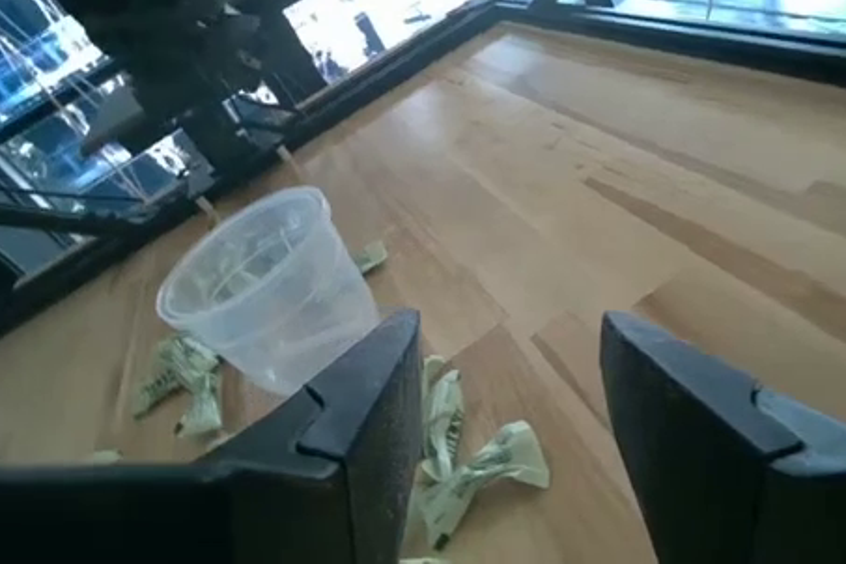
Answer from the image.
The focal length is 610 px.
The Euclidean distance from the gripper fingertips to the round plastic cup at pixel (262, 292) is twenty centimetres.
